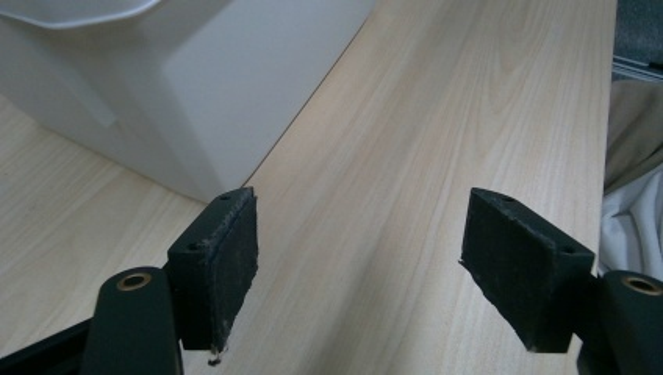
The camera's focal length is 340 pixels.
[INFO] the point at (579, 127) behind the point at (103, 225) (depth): 0.03 meters.
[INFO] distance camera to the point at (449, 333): 0.16 meters.
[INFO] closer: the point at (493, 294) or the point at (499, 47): The point at (493, 294).
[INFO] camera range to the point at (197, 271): 0.06 meters.
